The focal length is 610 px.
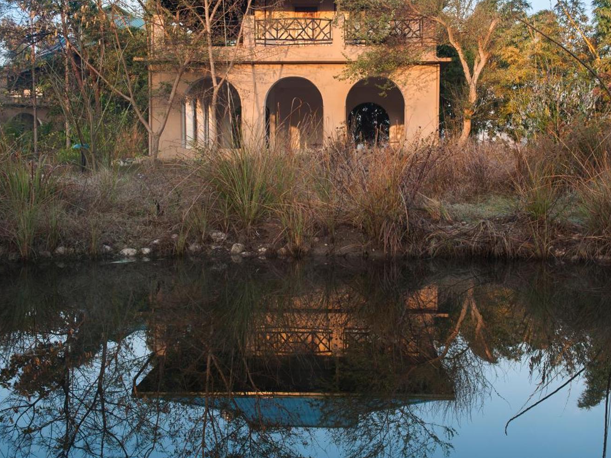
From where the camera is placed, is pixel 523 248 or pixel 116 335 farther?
pixel 523 248

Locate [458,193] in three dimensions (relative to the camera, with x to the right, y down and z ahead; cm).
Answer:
(181, -42, 716)

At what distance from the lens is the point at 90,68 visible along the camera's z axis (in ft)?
39.1

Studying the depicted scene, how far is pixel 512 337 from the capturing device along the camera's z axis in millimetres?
3471

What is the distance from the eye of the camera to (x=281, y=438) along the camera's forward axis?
237 centimetres

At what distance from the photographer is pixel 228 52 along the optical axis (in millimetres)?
15034

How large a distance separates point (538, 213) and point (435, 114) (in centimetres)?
1033

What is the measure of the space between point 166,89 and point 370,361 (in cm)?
1326

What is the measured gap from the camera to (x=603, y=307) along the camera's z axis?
12.7 ft

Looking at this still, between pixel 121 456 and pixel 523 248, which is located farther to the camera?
pixel 523 248

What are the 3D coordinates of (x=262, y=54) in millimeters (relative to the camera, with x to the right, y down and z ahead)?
(-1089, -4479, 15628)

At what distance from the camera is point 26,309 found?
411 cm

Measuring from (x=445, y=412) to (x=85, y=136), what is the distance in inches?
268

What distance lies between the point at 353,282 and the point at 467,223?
1.63 metres

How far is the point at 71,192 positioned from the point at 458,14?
11.1m

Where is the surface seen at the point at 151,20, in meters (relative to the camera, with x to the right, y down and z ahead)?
(-3.52, -4.78, 14.07)

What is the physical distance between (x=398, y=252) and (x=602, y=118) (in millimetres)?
2942

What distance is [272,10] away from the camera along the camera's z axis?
16253 millimetres

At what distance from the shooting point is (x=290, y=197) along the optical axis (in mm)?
6001

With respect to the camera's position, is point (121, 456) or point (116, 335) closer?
point (121, 456)

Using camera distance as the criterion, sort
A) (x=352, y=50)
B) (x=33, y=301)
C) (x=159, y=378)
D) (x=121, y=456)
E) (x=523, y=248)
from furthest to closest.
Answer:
(x=352, y=50)
(x=523, y=248)
(x=33, y=301)
(x=159, y=378)
(x=121, y=456)

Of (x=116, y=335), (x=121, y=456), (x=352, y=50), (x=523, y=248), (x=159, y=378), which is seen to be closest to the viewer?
(x=121, y=456)

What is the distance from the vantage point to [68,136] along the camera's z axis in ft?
30.3
